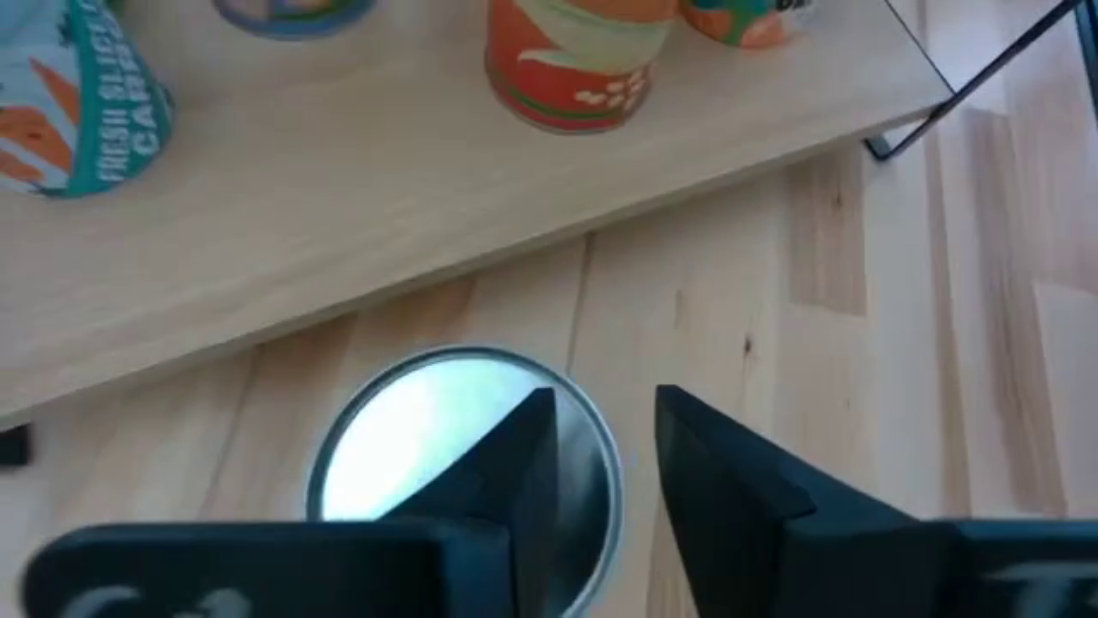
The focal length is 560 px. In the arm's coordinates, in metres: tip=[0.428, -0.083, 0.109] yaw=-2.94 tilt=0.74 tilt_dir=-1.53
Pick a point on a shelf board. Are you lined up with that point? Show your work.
Shelf board: at (349, 179)
Where the gripper would land, going straight down: (542, 473)
Error right in the picture ~ -0.075 m
Error up in the picture ~ 0.096 m
Picture right, in the arm's axes = (cos(yaw), sin(yaw)) = (cos(-2.94), sin(-2.94)) = (-0.980, -0.200)
Picture up, in the arm's axes = (-sin(yaw), cos(yaw)) = (0.200, -0.980)
Move = error right * picture right + error up * picture up = -0.075 * (-0.980, -0.200) + 0.096 * (0.200, -0.980) = (0.093, -0.079) m
Target = tip + move = (0.428, -0.083) + (0.093, -0.079) = (0.521, -0.162) m
Length of the move = sqrt(0.093**2 + (-0.079)**2) = 0.122 m
Lined up (within 0.02 m)? 0.122 >= 0.02, so no
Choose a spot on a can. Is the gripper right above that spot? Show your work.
Can: at (573, 48)
Where the gripper would land, going straight down: (542, 473)
Error right in the picture ~ -0.001 m
Error up in the picture ~ 0.120 m
Picture right, in the arm's axes = (cos(yaw), sin(yaw)) = (cos(-2.94), sin(-2.94)) = (-0.980, -0.200)
Picture up, in the arm's axes = (-sin(yaw), cos(yaw)) = (0.200, -0.980)
Move = error right * picture right + error up * picture up = -0.001 * (-0.980, -0.200) + 0.120 * (0.200, -0.980) = (0.025, -0.117) m
Target = tip + move = (0.428, -0.083) + (0.025, -0.117) = (0.453, -0.200) m
Length of the move = sqrt(0.025**2 + (-0.117)**2) = 0.120 m
Lined up (within 0.02 m)? 0.120 >= 0.02, so no
